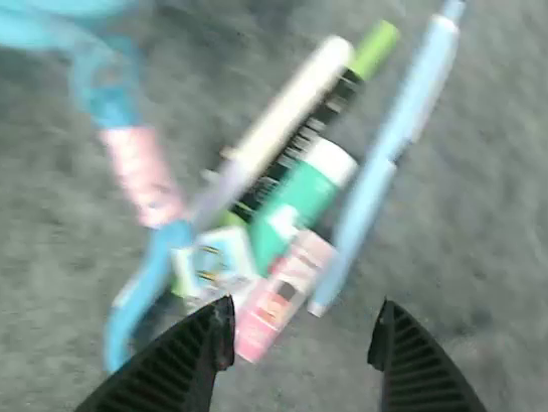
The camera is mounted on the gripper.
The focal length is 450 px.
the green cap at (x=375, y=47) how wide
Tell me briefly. Close to 0.013 m.
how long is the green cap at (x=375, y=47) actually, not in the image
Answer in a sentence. It comes to about 0.026 m.
